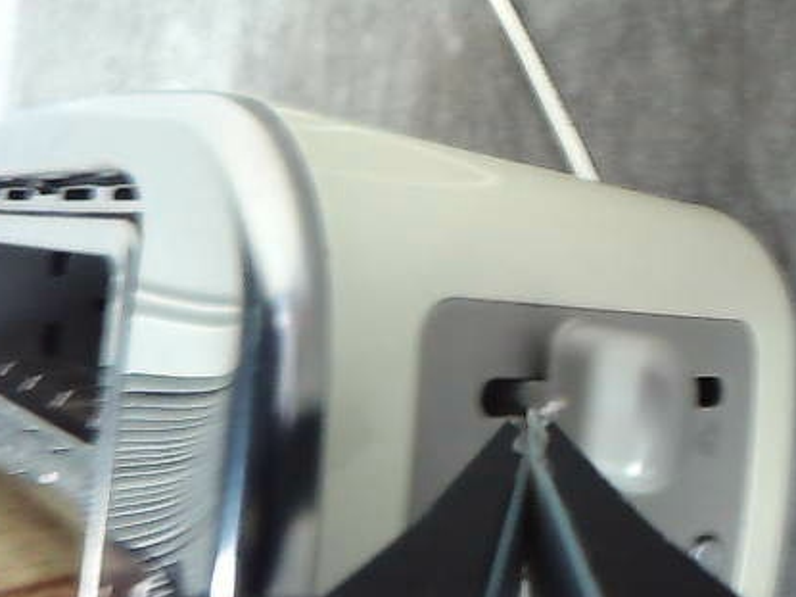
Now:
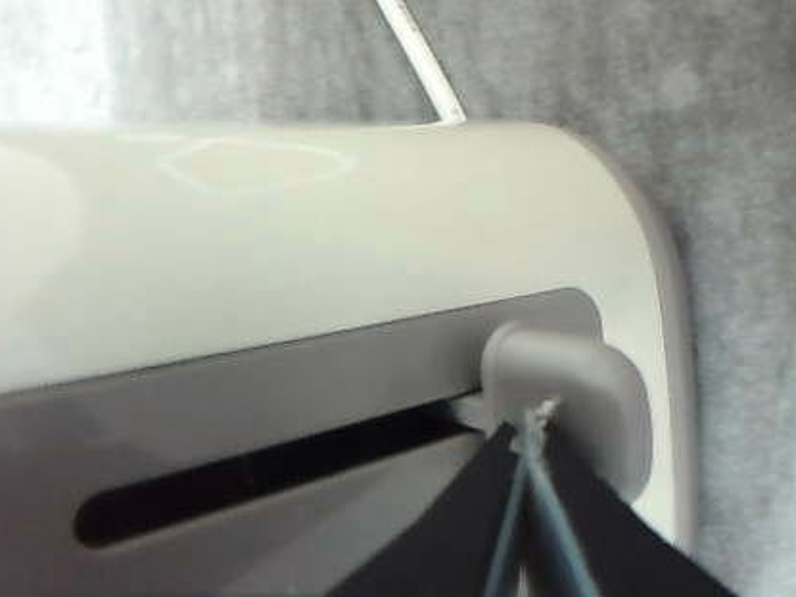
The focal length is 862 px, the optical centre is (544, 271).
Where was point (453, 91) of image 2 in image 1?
[598, 174]
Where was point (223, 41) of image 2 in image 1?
[365, 112]
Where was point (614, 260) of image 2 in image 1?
[766, 305]
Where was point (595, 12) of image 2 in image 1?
[740, 130]
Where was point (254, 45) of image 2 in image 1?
[397, 119]
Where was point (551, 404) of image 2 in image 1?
moved
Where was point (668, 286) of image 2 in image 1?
[794, 337]
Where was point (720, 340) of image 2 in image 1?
out of view
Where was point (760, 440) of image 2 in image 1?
out of view
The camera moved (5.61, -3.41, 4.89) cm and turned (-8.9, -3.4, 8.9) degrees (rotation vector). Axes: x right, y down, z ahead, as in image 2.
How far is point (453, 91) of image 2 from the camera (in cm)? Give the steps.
Same point in image 1: (598, 174)
Lens distortion: small
With the camera's turn undone = (598, 174) rotated by (8.9, 3.4, -8.9) degrees = (625, 23)
Shift in x = 625 - 453 = 172 px
Pixels from centre = 625 - 544 = 81 px
Depth = (focal length × move right - pixels from centre × move ahead) / shift = (862 × 5.61 - 81 × 4.89) / 172 = (4835.82 - 396.09) / 172 = 4439.73 / 172 = 25.8 cm
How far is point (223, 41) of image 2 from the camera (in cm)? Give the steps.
Same point in image 1: (365, 112)
Lens distortion: small
With the camera's turn undone = (365, 112) rotated by (8.9, 3.4, -8.9) degrees = (378, -1)
Shift in x = 378 - 223 = 155 px
Pixels from centre = 378 - 544 = -166 px
Depth = (focal length × move right - pixels from centre × move ahead) / shift = (862 × 5.61 - (-166) × 4.89) / 155 = (4835.82 - (-811.74)) / 155 = 5647.56 / 155 = 36.4 cm
